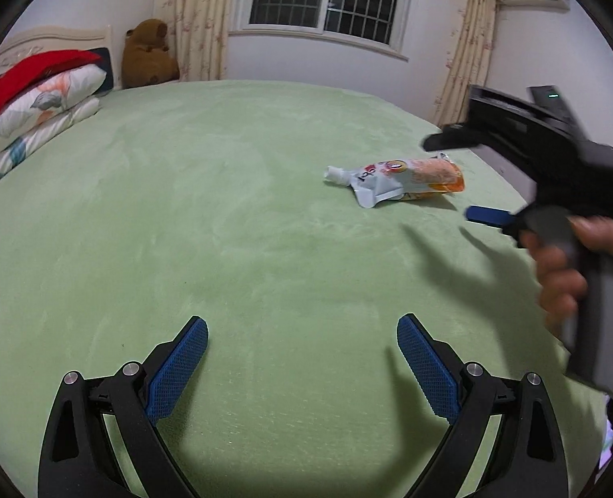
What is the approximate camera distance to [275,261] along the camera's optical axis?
0.533 feet

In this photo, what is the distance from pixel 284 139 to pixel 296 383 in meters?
0.344

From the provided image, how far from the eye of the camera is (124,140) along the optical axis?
343 mm

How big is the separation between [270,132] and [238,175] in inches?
6.63

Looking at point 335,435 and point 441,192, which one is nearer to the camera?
point 335,435

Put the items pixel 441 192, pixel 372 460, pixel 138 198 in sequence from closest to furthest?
pixel 372 460 → pixel 138 198 → pixel 441 192

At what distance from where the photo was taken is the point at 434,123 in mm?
1801

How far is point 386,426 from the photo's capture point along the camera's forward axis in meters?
0.090

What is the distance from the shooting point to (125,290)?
12.6 cm

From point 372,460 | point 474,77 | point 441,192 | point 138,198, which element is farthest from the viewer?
point 474,77

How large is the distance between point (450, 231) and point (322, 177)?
14.9 cm

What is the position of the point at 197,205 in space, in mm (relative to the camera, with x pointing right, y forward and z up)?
(-95, 201, 39)

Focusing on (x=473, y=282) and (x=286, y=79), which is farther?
(x=286, y=79)

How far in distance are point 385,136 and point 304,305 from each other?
44.9 cm

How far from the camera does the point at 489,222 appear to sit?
194mm

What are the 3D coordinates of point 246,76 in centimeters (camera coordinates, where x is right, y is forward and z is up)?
(-47.7, 161.4, 141.0)

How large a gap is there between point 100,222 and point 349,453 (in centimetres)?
25.7

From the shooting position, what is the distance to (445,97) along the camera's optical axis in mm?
1602

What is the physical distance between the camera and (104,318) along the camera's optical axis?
0.108m

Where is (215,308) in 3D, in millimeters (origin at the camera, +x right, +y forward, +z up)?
(-51, 130, -33)

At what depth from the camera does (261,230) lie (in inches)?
7.28

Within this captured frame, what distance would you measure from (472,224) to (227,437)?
301mm

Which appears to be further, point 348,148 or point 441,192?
point 348,148
